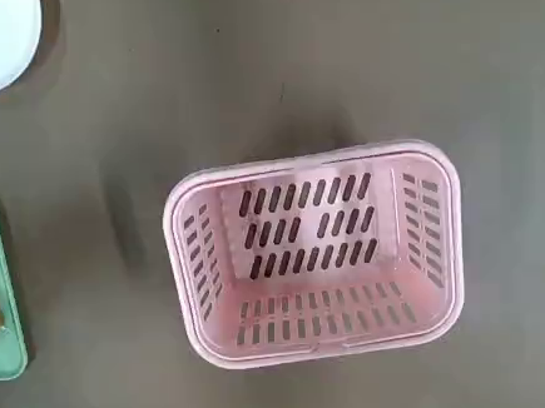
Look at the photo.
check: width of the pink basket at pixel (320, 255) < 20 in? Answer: yes
